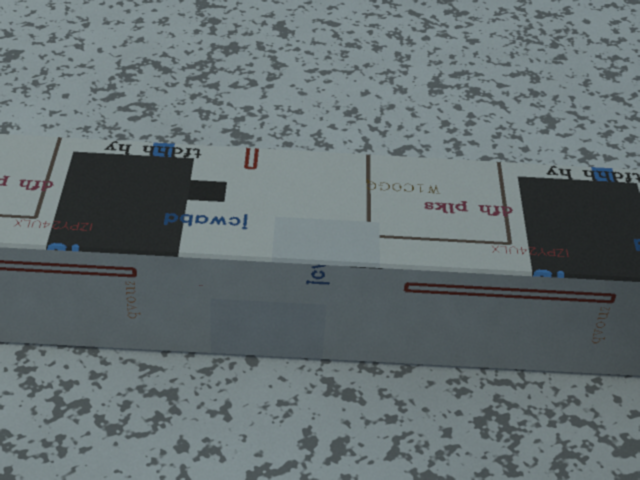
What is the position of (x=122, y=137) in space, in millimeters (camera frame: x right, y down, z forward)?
(-62, -32, 391)

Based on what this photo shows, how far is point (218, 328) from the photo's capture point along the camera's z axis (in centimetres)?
31.6

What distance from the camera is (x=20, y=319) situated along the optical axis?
0.316 meters

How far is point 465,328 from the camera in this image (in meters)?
0.314

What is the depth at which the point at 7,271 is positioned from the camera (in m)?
0.305

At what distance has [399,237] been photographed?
0.309m

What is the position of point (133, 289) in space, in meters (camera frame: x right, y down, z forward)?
(-0.046, 0.012, 0.308)

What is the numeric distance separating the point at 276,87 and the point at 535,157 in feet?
0.293

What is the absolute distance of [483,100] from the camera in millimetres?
417

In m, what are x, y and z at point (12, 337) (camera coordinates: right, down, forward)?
(-0.079, 0.025, 0.320)

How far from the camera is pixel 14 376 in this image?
314 millimetres

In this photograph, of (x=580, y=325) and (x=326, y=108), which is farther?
(x=326, y=108)

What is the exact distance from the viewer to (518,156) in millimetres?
394

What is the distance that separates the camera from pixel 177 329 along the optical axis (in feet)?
1.040

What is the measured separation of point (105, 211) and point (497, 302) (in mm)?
100

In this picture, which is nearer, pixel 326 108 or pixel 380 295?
pixel 380 295

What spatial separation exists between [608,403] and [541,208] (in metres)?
0.053

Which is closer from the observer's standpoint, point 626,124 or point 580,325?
point 580,325

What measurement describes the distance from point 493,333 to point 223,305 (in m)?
0.069

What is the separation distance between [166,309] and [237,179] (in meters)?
0.039

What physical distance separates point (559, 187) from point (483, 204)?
0.023 metres
